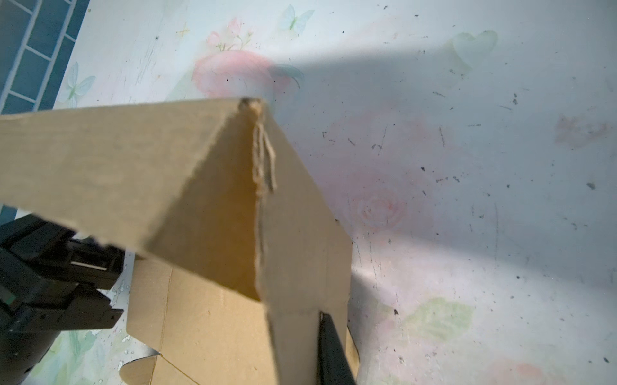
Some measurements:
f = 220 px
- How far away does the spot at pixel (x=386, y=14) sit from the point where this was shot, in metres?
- ~0.229 m
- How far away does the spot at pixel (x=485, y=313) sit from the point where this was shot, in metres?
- ~0.163 m
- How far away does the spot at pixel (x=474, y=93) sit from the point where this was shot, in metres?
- ~0.189 m
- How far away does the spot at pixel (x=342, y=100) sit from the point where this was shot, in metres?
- ~0.230 m
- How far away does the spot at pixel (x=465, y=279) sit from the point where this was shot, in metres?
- ~0.170 m
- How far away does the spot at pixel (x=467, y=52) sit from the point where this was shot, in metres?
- ~0.196 m
